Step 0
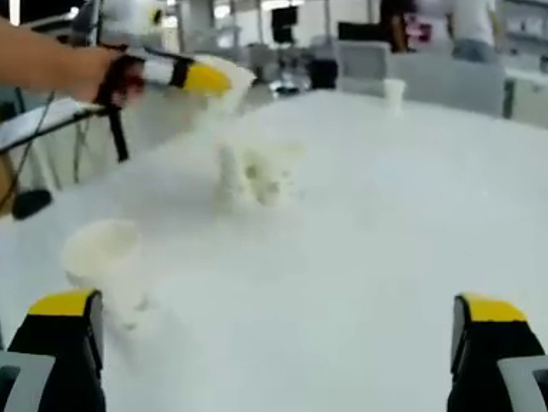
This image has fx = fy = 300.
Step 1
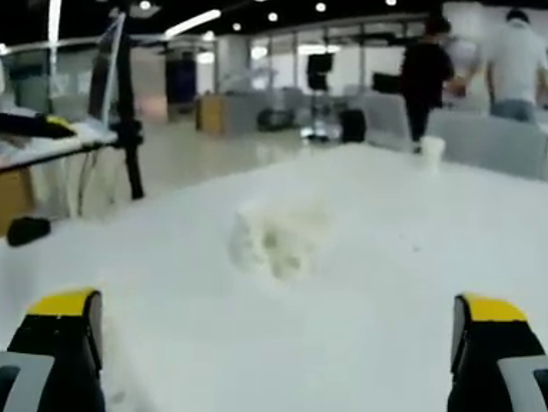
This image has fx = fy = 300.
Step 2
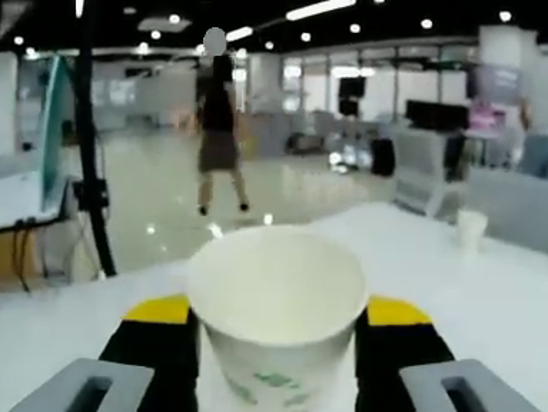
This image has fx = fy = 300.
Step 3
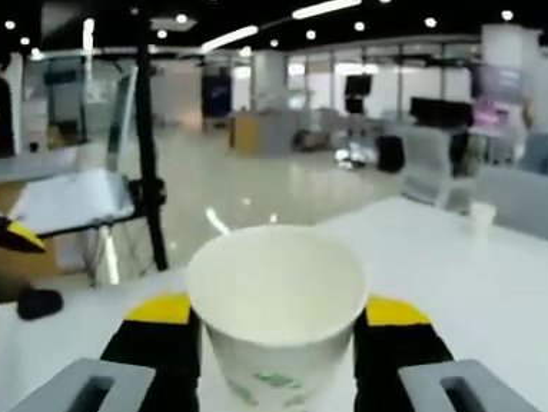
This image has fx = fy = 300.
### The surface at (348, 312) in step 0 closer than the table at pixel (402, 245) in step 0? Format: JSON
{"value": true}

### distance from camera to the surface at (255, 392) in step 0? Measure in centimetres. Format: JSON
{"value_cm": 21}

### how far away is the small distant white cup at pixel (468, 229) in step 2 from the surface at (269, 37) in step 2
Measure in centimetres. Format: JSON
{"value_cm": 552}

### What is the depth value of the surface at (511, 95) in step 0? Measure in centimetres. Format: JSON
{"value_cm": 183}

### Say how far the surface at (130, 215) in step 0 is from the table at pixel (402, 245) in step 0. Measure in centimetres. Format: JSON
{"value_cm": 40}

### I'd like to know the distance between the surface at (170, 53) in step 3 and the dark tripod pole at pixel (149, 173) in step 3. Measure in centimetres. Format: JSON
{"value_cm": 575}

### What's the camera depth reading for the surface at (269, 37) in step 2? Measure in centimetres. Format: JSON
{"value_cm": 505}

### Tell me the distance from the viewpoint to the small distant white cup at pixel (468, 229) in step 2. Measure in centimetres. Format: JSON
{"value_cm": 58}

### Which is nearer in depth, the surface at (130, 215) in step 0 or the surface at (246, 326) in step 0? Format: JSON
{"value": "surface at (246, 326) in step 0"}

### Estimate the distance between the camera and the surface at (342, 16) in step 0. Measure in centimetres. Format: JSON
{"value_cm": 485}

